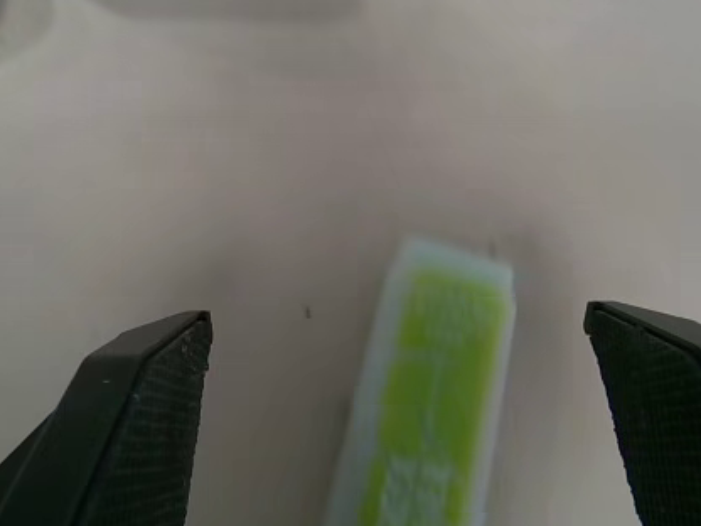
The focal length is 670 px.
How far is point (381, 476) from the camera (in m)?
0.107
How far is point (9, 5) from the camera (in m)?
0.144
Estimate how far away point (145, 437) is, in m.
0.072
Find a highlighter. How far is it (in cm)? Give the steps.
Pixel: (415, 462)
Opposite edges: (342, 452), (487, 491)
Size in pixels = √((487 - 342)² + (491 - 452)²) = 150 px
Actual size ≈ 2.5 cm
Depth = focal length × actual size / size in pixels = 670 × 2.5 / 150 = 11.2 cm
